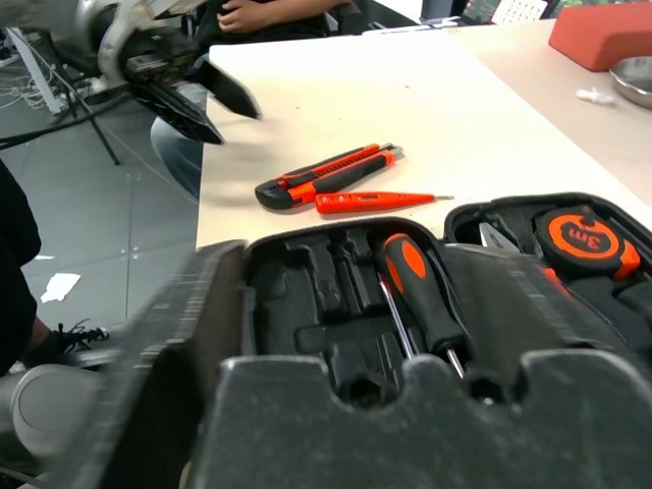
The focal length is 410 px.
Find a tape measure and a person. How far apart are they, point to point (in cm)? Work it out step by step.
Tape measure: pixel (585, 236), depth ≈ 27.4 cm
Person: pixel (264, 15), depth ≈ 92.7 cm
Gap across the image ≈ 60.4 cm
Depth gap = 92.7 - 27.4 = 65.3 cm
Distance = √(gap across the image² + depth gap²) = √(60.4² + 65.3²) = 89.0 cm
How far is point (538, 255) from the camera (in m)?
0.272
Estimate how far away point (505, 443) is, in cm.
4.7
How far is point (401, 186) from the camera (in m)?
0.362
